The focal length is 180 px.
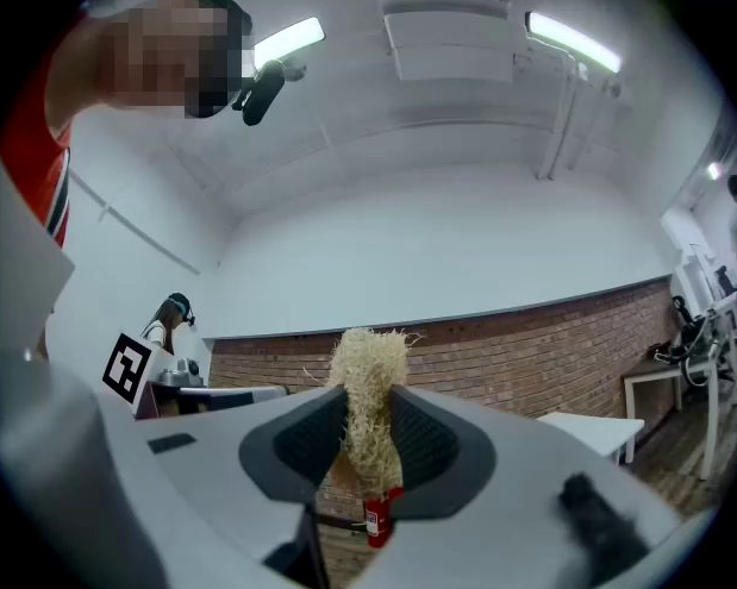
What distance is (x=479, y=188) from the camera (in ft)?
4.735

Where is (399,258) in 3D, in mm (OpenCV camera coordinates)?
(228, -264, 1304)

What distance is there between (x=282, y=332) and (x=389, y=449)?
53.86 inches

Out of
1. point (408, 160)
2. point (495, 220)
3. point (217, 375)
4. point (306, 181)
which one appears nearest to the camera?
point (495, 220)

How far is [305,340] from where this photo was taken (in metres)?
1.371

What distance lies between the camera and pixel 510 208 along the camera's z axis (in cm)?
127.2

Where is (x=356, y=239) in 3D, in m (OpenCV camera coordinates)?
(-0.100, -0.463, 1.483)

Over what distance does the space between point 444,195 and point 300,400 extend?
1.865 m

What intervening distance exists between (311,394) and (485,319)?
51.96 inches

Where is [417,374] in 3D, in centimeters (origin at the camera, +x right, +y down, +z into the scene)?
(31.4, 51.1, 107.4)

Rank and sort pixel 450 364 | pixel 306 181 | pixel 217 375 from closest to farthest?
1. pixel 450 364
2. pixel 217 375
3. pixel 306 181

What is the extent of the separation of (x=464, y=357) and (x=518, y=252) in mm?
870

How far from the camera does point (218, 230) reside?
6.405 ft

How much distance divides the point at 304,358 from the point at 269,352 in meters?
0.369

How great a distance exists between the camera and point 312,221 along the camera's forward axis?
1.742 meters

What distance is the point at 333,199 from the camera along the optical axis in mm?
1828

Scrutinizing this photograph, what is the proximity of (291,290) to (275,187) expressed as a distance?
4.880 ft

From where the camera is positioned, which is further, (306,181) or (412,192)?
(306,181)

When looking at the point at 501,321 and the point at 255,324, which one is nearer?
the point at 501,321

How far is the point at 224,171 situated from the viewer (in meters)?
1.617

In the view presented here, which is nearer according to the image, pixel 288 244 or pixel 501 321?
pixel 501 321

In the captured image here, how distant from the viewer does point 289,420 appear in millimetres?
59

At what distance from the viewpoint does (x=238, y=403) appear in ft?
0.387
